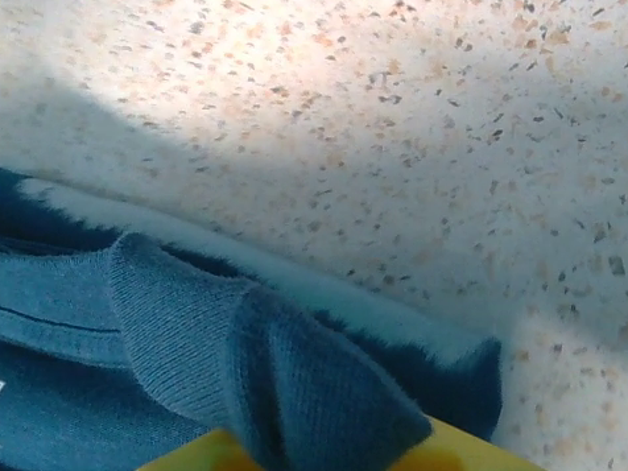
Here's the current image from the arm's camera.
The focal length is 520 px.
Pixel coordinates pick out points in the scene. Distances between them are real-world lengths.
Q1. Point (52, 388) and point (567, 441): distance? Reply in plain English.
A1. The estimated distance from point (567, 441) to point (52, 388) is 127 millimeters.

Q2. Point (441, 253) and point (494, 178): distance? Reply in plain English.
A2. The estimated distance from point (494, 178) to point (441, 253) is 25 millimeters.

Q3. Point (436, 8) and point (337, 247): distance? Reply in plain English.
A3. The estimated distance from point (337, 247) to point (436, 8) is 74 millimeters.

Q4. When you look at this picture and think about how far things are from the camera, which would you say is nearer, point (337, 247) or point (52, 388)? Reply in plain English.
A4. Depth-wise, of point (337, 247) and point (52, 388), the nearer is point (52, 388).

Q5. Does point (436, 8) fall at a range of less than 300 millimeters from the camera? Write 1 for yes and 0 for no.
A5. 1

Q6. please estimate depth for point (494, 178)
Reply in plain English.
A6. The z-distance from the camera to point (494, 178) is 136 millimeters.

